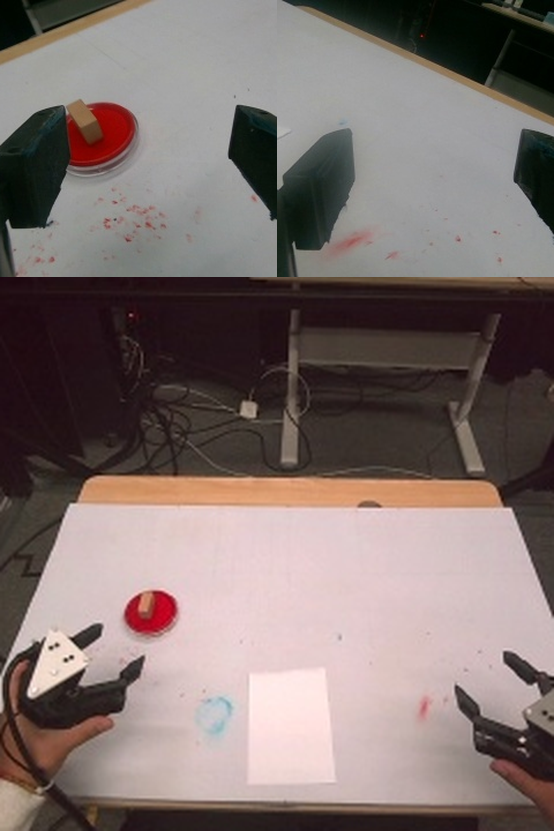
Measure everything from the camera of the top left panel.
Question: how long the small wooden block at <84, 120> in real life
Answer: 4.0 cm.

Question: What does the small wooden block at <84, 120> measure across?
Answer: 1.7 cm.

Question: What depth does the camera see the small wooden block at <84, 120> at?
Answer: 19.9 cm.

